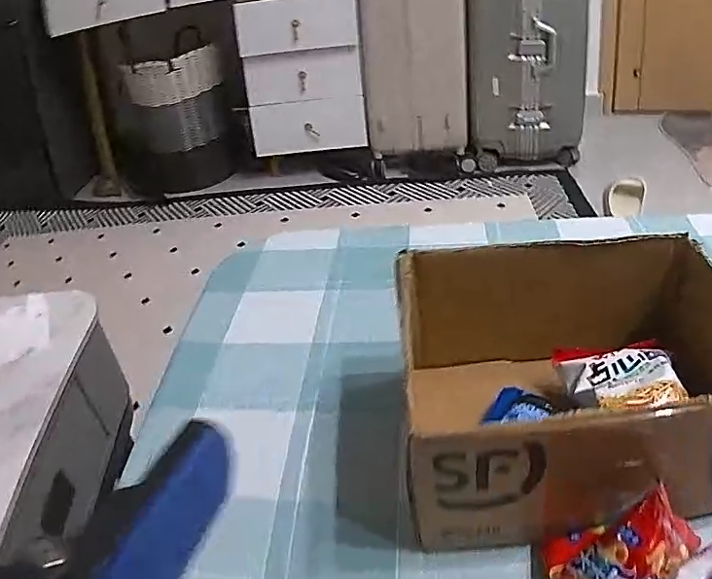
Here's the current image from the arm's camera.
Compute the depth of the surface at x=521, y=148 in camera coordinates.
184.1 centimetres
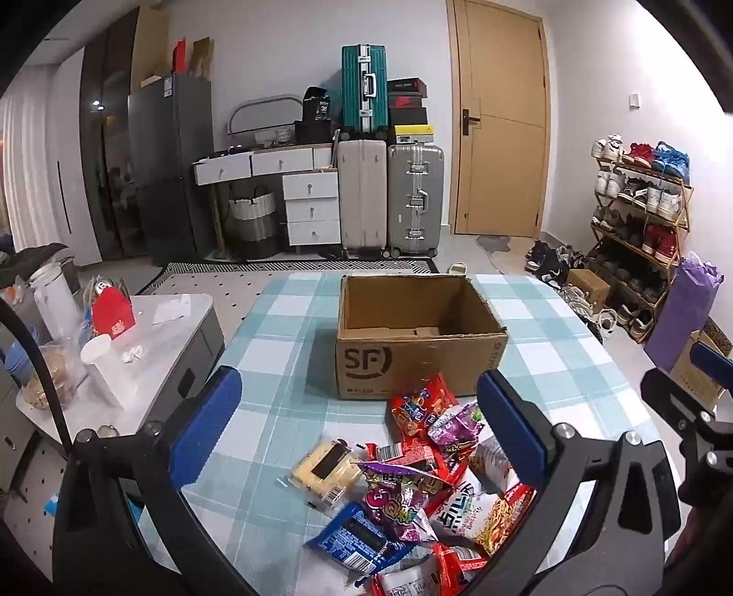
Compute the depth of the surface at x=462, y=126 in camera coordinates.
210.8 centimetres
